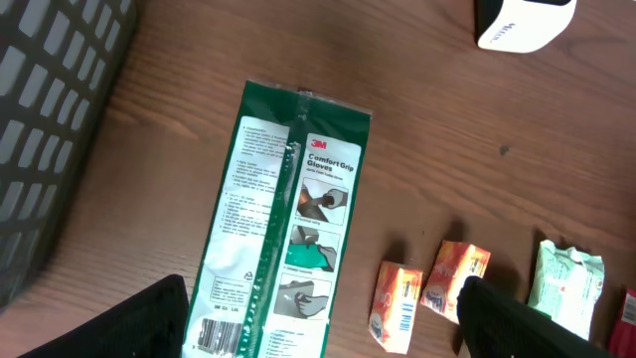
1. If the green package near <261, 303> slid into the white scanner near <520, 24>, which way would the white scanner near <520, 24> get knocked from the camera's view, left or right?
Right.
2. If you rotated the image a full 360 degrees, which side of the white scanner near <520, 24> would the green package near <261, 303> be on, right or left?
Left.
